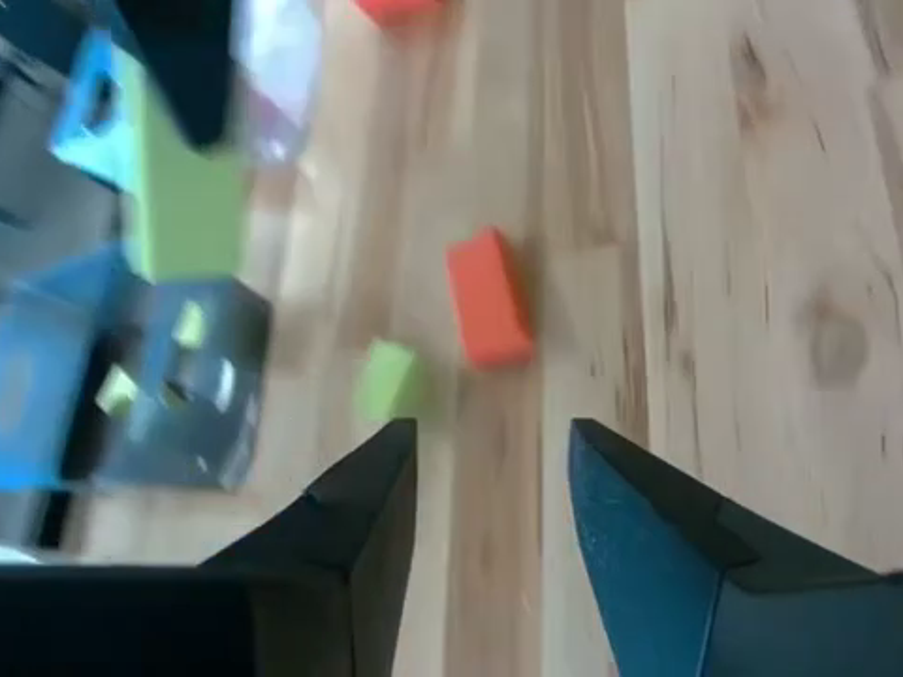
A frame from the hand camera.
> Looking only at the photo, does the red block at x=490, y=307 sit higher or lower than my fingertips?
In the photo, the red block at x=490, y=307 appears higher than the fingertips.
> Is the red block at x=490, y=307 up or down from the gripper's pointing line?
In the gripper frame, pointing straight at the red block at x=490, y=307 requires the gripper to move down.
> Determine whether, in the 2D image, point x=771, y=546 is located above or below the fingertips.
In the 2D image, point x=771, y=546 is below the fingertips.
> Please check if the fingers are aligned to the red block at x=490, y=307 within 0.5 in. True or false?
false
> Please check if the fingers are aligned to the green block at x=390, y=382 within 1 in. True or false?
false
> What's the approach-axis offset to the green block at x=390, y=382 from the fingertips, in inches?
6.8 in from the fingertips.
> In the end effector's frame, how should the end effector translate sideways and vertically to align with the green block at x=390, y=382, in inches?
It's 1.5 in to the left and 2.4 in down in the gripper's frame.
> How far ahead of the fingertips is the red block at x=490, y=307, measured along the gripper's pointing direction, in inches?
Around 6.7 in to go.
